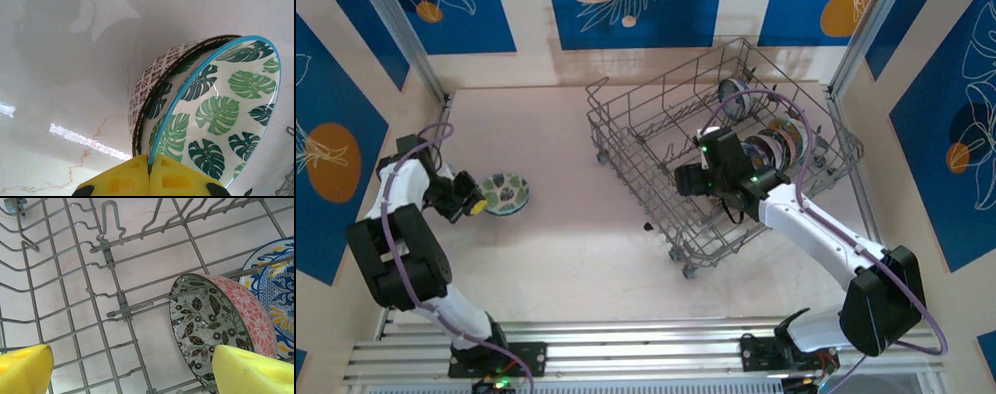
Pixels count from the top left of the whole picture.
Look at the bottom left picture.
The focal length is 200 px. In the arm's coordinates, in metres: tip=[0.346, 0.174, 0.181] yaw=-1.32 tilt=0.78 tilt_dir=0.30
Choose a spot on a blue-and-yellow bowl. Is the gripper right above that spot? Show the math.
Blue-and-yellow bowl: at (274, 278)
Spot straight below the gripper: (137, 351)
Gap right in the image ≈ 0.156 m
Gap up in the image ≈ 0.080 m
Image right, in the arm's axes = (cos(yaw), sin(yaw)) = (cos(-1.32), sin(-1.32)) = (0.248, -0.969)
Image up, in the arm's axes = (-sin(yaw), cos(yaw)) = (0.969, 0.248)
Move = gap right · image right + gap up · image up = 0.156 · (0.248, -0.969) + 0.080 · (0.969, 0.248) = (0.116, -0.131) m
New position = tip + move = (0.346, 0.174) + (0.116, -0.131) = (0.462, 0.043) m
Distance to move = √(0.116² + (-0.131)²) = 0.175 m
Lined up (within 0.02 m)? 0.175 ≥ 0.02, so no
